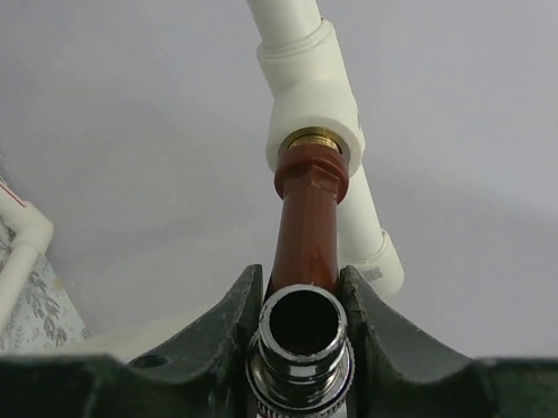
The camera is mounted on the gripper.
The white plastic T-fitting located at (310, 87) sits 17 cm from the camera.
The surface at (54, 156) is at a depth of 52 cm.
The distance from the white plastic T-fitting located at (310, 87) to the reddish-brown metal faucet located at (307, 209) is 6 cm.
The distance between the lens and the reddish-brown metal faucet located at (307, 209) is 14 cm.
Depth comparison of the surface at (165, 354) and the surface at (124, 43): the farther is the surface at (124, 43).
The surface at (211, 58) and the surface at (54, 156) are 21 cm apart.
